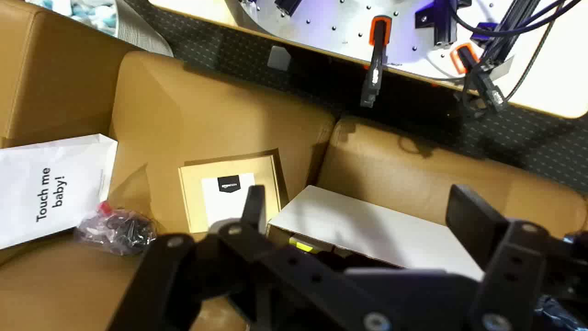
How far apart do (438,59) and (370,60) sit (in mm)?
94

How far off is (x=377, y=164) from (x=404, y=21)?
0.366 metres

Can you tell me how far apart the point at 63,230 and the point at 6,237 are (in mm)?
192

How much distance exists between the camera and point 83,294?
28.52 inches

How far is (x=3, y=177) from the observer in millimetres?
674

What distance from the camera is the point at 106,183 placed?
0.908m

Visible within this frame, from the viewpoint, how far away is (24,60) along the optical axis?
659mm

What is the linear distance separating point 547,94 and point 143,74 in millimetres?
856

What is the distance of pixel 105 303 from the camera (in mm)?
718

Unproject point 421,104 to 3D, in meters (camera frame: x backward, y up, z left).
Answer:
(-1.191, 0.219, -0.442)

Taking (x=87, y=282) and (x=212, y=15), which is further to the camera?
(x=87, y=282)

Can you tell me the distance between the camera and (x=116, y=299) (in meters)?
0.735

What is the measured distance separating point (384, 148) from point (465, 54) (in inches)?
13.39

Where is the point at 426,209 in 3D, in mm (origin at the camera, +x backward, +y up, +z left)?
(-771, -99, -299)

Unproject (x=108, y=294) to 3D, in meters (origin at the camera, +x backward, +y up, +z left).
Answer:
(-0.741, -0.281, 0.412)

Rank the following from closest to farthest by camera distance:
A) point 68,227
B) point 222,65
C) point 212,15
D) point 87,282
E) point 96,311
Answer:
point 212,15, point 96,311, point 87,282, point 68,227, point 222,65

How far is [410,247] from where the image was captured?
600 millimetres

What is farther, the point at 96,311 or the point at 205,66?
the point at 205,66

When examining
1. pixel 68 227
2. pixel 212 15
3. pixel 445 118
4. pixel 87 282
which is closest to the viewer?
pixel 212 15

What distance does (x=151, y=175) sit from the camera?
0.876 m

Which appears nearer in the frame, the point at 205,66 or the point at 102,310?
the point at 102,310

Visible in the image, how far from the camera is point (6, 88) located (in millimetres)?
660

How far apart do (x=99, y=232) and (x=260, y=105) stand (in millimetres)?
530
